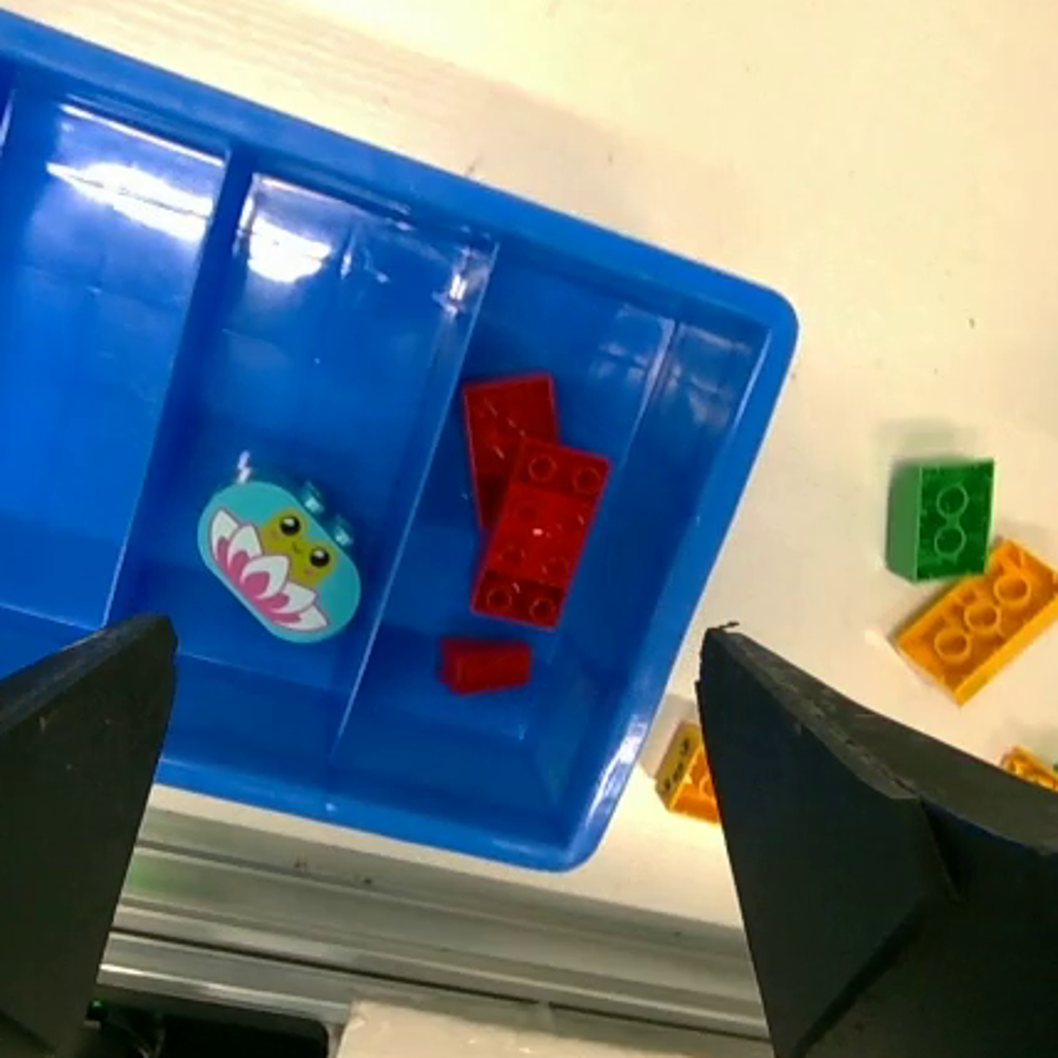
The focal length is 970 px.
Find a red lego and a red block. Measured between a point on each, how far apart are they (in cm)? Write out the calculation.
Red lego: at (478, 663), depth ≈ 37.1 cm
Red block: at (554, 483), depth ≈ 32.9 cm
Gap across the image ≈ 7.1 cm
Depth gap = 37.1 - 32.9 = 4.2 cm
Total distance = √(gap across the image² + depth gap²) = √(7.1² + 4.2²) = 8.2 cm
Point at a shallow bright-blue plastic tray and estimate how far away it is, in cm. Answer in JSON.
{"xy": [16, 280], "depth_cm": 33.1}
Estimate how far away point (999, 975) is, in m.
0.064
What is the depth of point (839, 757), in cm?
9.1
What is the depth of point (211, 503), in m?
0.326
